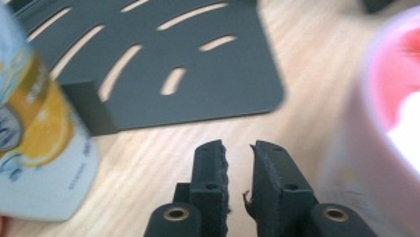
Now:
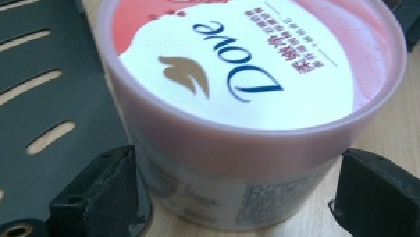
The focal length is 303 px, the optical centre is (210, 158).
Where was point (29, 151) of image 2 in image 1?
[201, 49]
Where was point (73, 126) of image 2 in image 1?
[235, 38]
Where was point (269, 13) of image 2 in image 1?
moved
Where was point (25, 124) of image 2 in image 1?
[200, 33]
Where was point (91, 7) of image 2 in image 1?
out of view
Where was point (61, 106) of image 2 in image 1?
[226, 25]
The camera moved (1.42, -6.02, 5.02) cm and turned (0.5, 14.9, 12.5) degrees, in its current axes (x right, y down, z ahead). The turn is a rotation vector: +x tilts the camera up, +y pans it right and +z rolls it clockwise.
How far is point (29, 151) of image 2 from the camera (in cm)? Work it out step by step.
In image 1: (201, 49)
Lens distortion: small
With the camera's turn undone = (201, 49) rotated by (-0.5, -14.9, -12.5) degrees = (96, 60)
Shift in y = 60 - 151 = -91 px
Pixels from centre = 60 - 158 = -98 px
Depth = (focal length * move down - pixels from centre * move ahead) / shift = (303 * (-6.02) - (-98) * 5.02) / (-91) = (-1824.06 - (-491.96)) / (-91) = -1332.1 / (-91) = 14.6 cm
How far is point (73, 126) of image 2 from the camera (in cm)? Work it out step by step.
In image 1: (235, 38)
Lens distortion: small
With the camera's turn undone = (235, 38) rotated by (-0.5, -14.9, -12.5) degrees = (129, 44)
Shift in y = 44 - 126 = -82 px
Pixels from centre = 44 - 158 = -114 px
Depth = (focal length * move down - pixels from centre * move ahead) / shift = (303 * (-6.02) - (-114) * 5.02) / (-82) = (-1824.06 - (-572.28)) / (-82) = -1251.78 / (-82) = 15.3 cm
